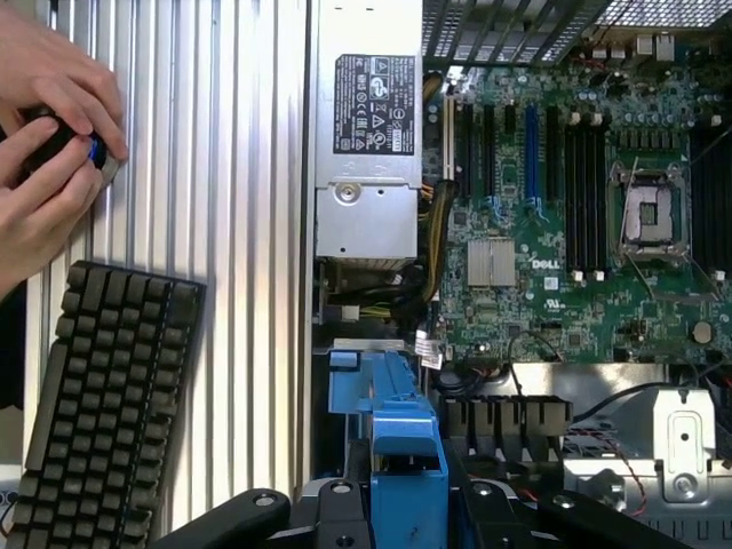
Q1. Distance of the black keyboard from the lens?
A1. Approx. 399 millimeters.

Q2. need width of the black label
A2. Approx. 50 millimeters.

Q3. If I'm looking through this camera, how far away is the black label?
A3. Approx. 279 millimeters.

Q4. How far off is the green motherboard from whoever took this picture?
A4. Approx. 425 millimeters.

